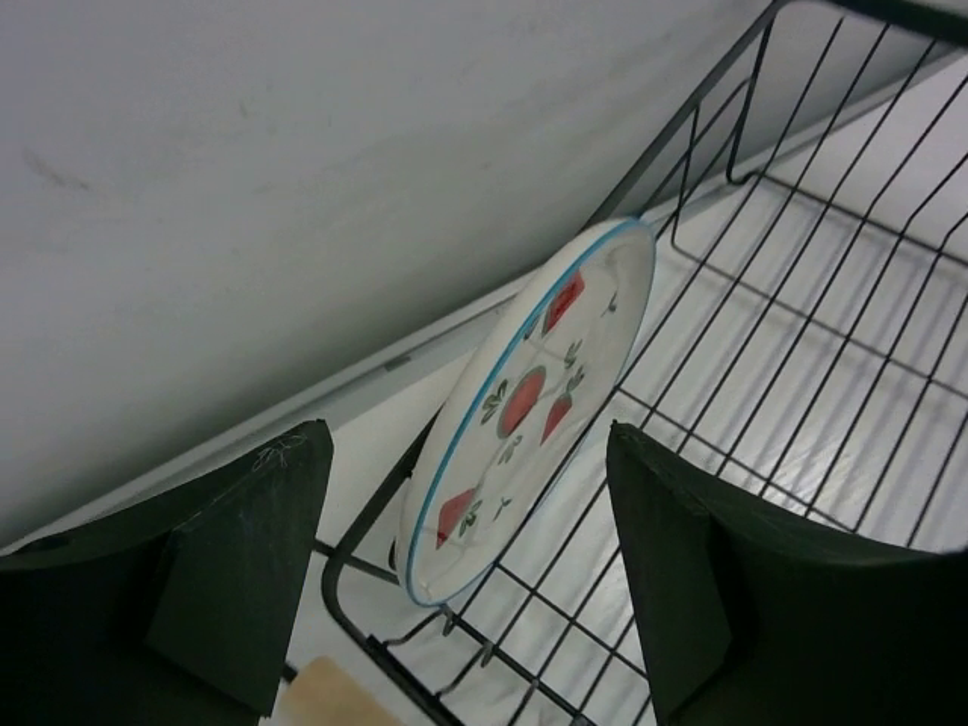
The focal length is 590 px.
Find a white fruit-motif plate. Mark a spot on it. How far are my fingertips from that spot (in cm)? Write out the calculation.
Where the fingertips would meet: pixel (462, 437), depth ≈ 14.9 cm
White fruit-motif plate: pixel (525, 397), depth ≈ 28.3 cm
Forward = object depth - fingertip depth = 28.3 - 14.9 = 13.4 cm
Right of the fingertips ≈ 2.4 cm
Down from the fingertips ≈ -0.3 cm
Distance = sqrt(forward^2 + right^2 + down^2) = sqrt(13.4^2 + 2.4^2 + (-0.3)^2) = 13.6 cm
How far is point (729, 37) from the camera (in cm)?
35.8
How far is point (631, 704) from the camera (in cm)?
32.7
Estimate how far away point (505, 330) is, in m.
0.197
